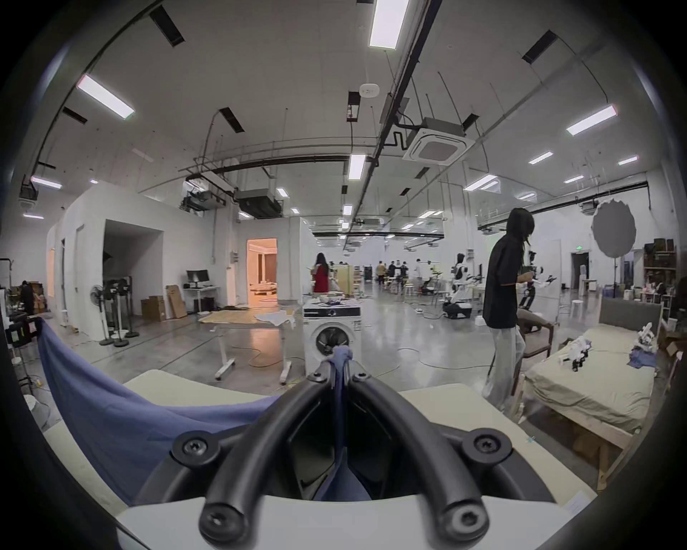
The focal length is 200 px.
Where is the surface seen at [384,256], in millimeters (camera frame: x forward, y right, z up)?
(8610, 1767, 814)

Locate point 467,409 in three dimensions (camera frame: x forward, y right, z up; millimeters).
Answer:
(697, 577, -626)

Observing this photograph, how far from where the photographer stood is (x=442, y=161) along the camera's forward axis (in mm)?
3281

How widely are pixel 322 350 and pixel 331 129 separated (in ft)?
19.227

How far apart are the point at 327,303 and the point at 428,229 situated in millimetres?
8140

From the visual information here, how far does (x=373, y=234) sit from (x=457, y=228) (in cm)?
343.2

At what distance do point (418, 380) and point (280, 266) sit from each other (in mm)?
5983

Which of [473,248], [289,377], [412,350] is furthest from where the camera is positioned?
[473,248]

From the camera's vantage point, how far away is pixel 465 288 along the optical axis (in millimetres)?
4512

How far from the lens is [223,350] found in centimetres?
209.4

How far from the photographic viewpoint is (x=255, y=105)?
3.594 meters

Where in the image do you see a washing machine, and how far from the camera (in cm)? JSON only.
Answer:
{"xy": [332, 336], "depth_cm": 210.7}

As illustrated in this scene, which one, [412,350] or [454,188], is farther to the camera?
[454,188]

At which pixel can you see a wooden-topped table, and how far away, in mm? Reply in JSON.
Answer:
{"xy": [245, 318], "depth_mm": 2016}

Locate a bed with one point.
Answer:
(590, 382)

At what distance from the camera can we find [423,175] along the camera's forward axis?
7.818 m

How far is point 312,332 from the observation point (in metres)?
2.010

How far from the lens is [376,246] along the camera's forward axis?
8.667 metres

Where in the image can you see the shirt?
[141, 406]

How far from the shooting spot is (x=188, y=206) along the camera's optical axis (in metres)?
5.032

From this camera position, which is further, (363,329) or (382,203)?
(382,203)
